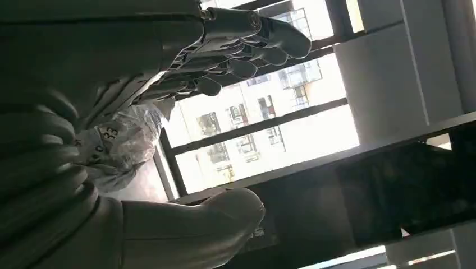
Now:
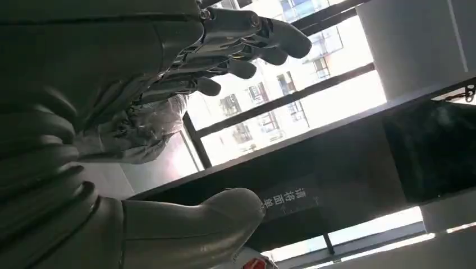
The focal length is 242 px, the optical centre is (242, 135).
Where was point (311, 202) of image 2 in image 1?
[268, 242]
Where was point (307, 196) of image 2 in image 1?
[266, 236]
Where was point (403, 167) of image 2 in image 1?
[354, 213]
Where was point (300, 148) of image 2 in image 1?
[261, 189]
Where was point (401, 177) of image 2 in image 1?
[351, 223]
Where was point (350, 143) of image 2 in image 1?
[307, 188]
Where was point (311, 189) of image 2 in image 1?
[269, 229]
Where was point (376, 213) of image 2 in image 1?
[328, 255]
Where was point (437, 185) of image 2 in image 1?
[383, 232]
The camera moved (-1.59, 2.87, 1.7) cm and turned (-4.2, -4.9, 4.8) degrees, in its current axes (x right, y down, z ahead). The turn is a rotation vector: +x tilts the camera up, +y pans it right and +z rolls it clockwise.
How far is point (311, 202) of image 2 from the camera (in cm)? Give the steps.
Match in image 1: (268, 242)
Lens distortion: small
Corrected for the turn = (268, 242) rotated by (4.2, 4.9, -4.8) degrees = (296, 219)
Shift in y = 219 - 202 = 17 px
Pixels from centre = 219 - 135 = 84 px
Depth = (focal length * move down - pixels from centre * move ahead) / shift = (242 * 2.87 - 84 * 1.7) / 17 = (694.54 - 142.8) / 17 = 551.74 / 17 = 32.5 cm
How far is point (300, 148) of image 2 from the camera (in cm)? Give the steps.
Match in image 1: (261, 189)
Lens distortion: small
Corrected for the turn = (261, 189) rotated by (4.2, 4.9, -4.8) degrees = (285, 169)
Shift in y = 169 - 148 = 21 px
Pixels from centre = 169 - 135 = 34 px
Depth = (focal length * move down - pixels from centre * move ahead) / shift = (242 * 2.87 - 34 * 1.7) / 21 = (694.54 - 57.8) / 21 = 636.74 / 21 = 30.3 cm
